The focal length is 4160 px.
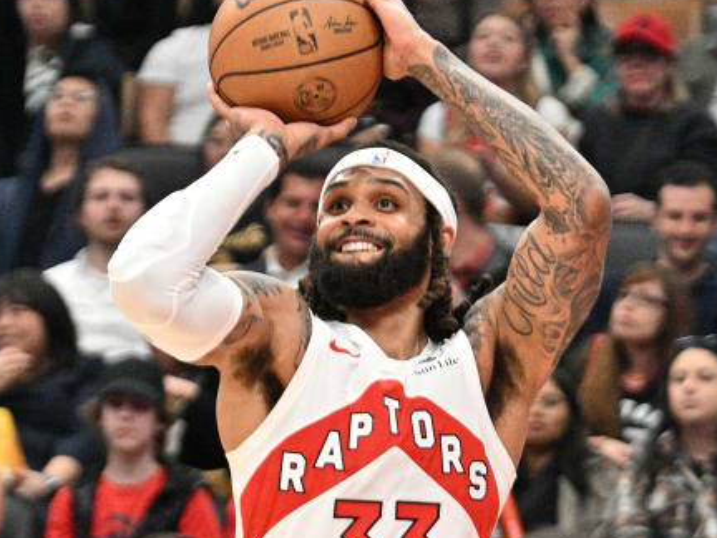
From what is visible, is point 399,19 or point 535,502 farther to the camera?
point 535,502

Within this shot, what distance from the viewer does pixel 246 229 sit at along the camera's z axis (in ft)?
56.3

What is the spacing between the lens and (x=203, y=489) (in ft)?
47.6

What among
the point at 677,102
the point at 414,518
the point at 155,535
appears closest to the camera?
the point at 414,518

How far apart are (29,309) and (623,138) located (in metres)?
3.36

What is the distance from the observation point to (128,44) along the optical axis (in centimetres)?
2134

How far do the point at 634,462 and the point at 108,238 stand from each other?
3.28 m

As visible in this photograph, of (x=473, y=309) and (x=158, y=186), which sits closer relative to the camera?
(x=473, y=309)

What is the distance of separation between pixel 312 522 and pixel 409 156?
1074 millimetres

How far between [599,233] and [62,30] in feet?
36.6

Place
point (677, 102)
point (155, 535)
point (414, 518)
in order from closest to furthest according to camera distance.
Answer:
point (414, 518) < point (155, 535) < point (677, 102)

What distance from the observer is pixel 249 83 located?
30.2ft

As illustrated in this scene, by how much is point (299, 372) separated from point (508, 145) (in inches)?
28.4

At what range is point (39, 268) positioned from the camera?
18.2 m

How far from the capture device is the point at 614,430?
15.1 metres

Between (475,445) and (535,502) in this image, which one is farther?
(535,502)

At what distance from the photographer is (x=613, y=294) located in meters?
16.4

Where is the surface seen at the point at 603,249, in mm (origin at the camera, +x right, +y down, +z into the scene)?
(549, -43, 9322)

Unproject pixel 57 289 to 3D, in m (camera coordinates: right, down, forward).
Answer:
(-1.18, 0.08, 16.30)

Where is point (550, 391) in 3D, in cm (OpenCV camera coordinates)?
(68, 43, 1468)

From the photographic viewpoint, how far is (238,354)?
8903mm

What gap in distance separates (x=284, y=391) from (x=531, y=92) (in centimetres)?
976

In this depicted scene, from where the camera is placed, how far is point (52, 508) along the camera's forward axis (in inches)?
573
